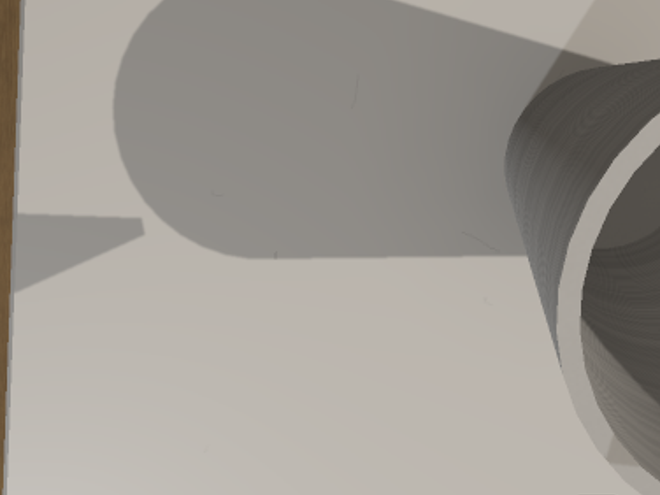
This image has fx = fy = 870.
the point at (34, 28) distance from the point at (21, 76) (centimetres):
1.3
range to the point at (322, 86) (centimetres):
22.0
the point at (492, 322) range from camera (centimetres):
23.4
distance camera to the point at (151, 118) (centimetres):
22.4
the point at (34, 28) range from camera (centimetres):
21.9
depth to the point at (21, 76) (centimetres):
22.2
